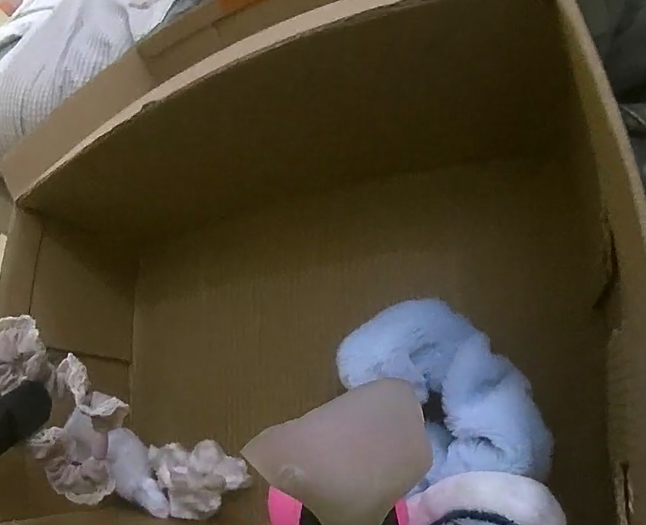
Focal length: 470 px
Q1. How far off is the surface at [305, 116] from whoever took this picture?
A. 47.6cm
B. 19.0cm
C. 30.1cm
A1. B

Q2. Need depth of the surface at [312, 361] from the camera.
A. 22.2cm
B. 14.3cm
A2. A

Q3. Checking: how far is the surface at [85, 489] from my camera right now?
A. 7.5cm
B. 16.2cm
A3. B

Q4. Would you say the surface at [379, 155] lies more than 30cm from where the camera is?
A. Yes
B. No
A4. B

